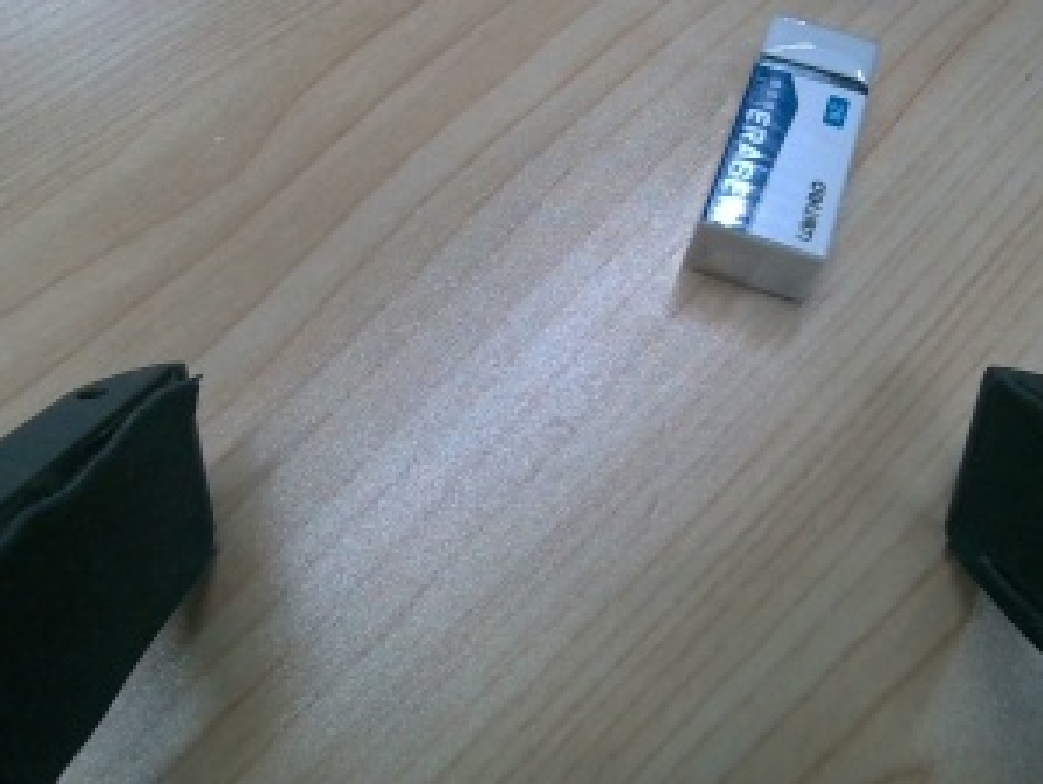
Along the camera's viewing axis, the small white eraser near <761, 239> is 10 centimeters out.
